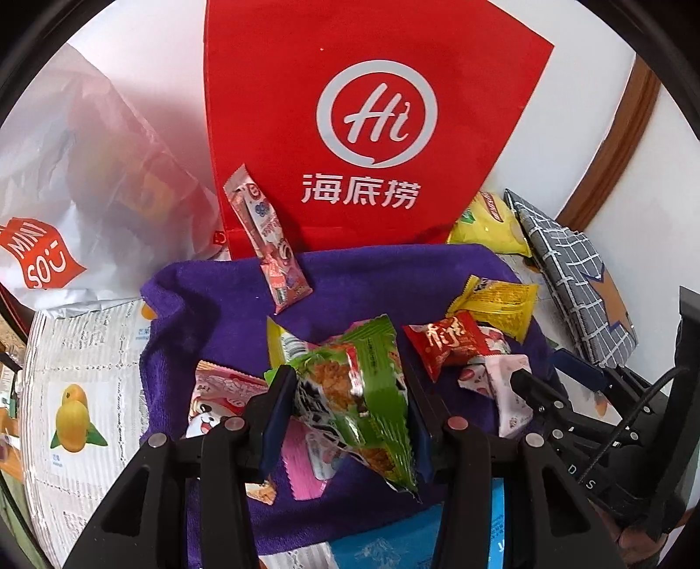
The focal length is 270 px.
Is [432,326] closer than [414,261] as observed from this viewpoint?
Yes

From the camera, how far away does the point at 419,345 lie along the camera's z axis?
21.2cm

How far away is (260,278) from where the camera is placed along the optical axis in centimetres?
21.4

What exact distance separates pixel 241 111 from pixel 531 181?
19.40 inches

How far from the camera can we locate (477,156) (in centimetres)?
17.6

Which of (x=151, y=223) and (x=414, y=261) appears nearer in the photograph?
(x=151, y=223)

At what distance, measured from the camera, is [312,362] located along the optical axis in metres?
0.10

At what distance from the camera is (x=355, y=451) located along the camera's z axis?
0.10 metres

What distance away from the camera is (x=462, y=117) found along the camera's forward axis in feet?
0.48

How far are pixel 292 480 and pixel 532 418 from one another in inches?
8.13

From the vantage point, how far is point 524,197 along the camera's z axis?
404 mm

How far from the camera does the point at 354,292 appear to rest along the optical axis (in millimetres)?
245

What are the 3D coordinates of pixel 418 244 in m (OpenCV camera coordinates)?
(0.072, -0.059, 0.255)

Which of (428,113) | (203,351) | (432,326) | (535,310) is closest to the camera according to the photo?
(428,113)

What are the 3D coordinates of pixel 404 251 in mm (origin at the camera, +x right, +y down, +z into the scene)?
(56, -49, 246)

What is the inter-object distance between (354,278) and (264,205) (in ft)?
0.37

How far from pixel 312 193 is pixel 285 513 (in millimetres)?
225

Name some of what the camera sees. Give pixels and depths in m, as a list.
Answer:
- green packet (355, 394): 0.090 m
- towel (210, 315): 0.199 m
